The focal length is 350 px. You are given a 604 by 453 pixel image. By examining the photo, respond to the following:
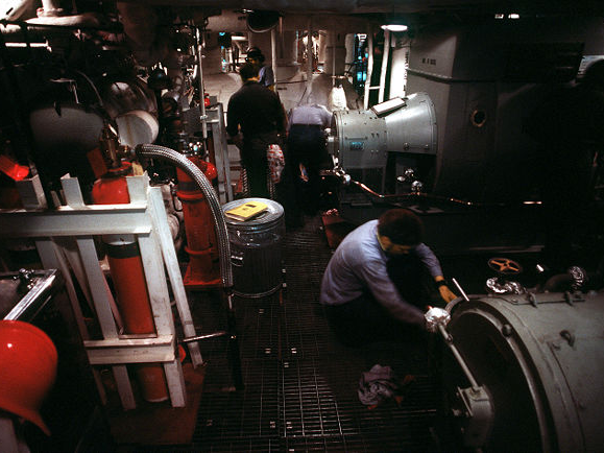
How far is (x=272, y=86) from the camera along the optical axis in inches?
313

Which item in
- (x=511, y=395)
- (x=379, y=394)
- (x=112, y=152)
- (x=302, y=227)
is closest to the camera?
(x=511, y=395)

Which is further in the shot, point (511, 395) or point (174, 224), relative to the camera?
point (174, 224)

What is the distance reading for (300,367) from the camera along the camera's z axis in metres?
3.33

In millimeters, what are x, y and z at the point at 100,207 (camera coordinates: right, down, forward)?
(-1341, -129, 2320)

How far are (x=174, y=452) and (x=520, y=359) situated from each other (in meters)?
2.41

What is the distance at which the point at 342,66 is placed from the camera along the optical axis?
10.1m

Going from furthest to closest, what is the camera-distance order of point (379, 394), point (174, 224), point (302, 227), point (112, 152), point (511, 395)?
point (302, 227) → point (174, 224) → point (379, 394) → point (112, 152) → point (511, 395)

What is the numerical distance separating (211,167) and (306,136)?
196 cm

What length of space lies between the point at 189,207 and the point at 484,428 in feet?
11.1

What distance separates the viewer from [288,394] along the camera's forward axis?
121 inches

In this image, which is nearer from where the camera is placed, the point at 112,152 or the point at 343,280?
the point at 112,152

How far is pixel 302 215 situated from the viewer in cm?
620

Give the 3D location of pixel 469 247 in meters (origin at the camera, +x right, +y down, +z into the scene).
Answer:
(2.37, 0.30, 5.05)

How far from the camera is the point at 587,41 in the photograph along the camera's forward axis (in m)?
4.17

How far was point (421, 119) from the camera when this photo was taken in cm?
477

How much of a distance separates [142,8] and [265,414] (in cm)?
422

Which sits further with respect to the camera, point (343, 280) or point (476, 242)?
point (476, 242)

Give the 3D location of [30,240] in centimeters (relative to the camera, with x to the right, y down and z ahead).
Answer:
(-192, 10, 245)

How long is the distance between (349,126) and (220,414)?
12.6 ft

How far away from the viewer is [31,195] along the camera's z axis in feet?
7.32

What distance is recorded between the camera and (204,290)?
434 cm

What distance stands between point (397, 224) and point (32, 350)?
2477mm
